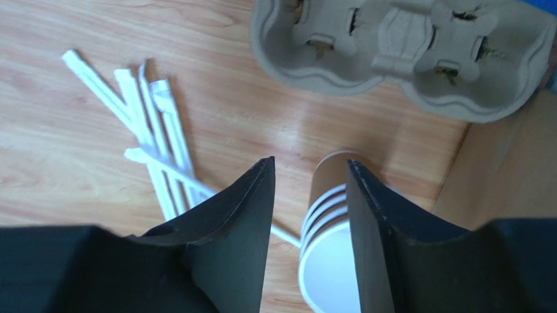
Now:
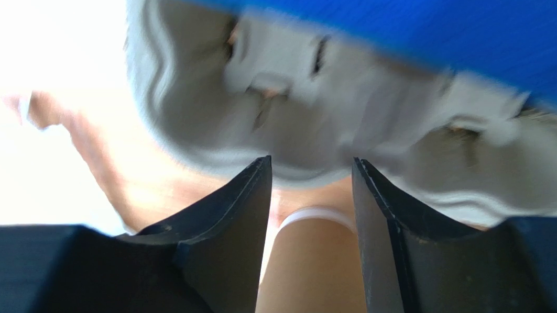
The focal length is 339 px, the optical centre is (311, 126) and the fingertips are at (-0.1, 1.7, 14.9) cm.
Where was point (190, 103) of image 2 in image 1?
[279, 40]
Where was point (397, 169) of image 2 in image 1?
[407, 79]
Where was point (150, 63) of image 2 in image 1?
[267, 5]
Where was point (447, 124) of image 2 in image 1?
[435, 65]
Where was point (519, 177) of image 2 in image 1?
[483, 91]
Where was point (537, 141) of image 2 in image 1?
[490, 70]
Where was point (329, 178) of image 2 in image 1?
[367, 84]
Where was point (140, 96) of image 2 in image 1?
[257, 26]
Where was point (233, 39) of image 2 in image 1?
[300, 9]
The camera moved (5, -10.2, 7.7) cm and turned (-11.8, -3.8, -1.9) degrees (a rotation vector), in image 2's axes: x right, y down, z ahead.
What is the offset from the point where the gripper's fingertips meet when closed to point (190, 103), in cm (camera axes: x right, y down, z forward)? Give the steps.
Match in image 1: (279, 40)
Lens distortion: small
Without the rotation = (279, 40) rotated by (11.8, 3.8, 1.9) degrees = (304, -40)
Parallax in y = -40 - 103 = -143 px
Pixels from centre = -40 - 126 = -166 px
Depth = (focal length · move down - pixels from centre · move ahead) / parallax = (339 · (-10.2) - (-166) · 7.7) / (-143) = (-3457.8 - (-1278.2)) / (-143) = -2179.6 / (-143) = 15.2 cm
Right of the camera = (x - centre x) · depth / focal length = (190 - 311) · 15.2 / 339 = -5.4 cm
Down from the camera = (y - centre y) · depth / focal length = (103 - 126) · 15.2 / 339 = -1.0 cm
Offset = (right, down, depth) - fingertips = (-5.4, -1.0, 15.2) - (-0.1, 1.7, 14.9) = (-5.3, -2.7, 0.3) cm
Between the fingers? no
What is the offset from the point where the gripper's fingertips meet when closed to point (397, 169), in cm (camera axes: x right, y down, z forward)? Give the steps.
Match in image 1: (407, 79)
Lens distortion: small
Without the rotation = (407, 79) rotated by (11.8, 3.8, 1.9) degrees = (440, 7)
Parallax in y = 7 - 169 = -162 px
Pixels from centre = 7 - 126 = -119 px
Depth = (focal length · move down - pixels from centre · move ahead) / parallax = (339 · (-10.2) - (-119) · 7.7) / (-162) = (-3457.8 - (-916.3)) / (-162) = -2541.5 / (-162) = 15.7 cm
Right of the camera = (x - centre x) · depth / focal length = (397 - 311) · 15.7 / 339 = 4.0 cm
Down from the camera = (y - centre y) · depth / focal length = (169 - 126) · 15.7 / 339 = 2.0 cm
Offset = (right, down, depth) - fingertips = (4.0, 2.0, 15.7) - (-0.1, 1.7, 14.9) = (4.1, 0.3, 0.8) cm
Between the fingers? maybe
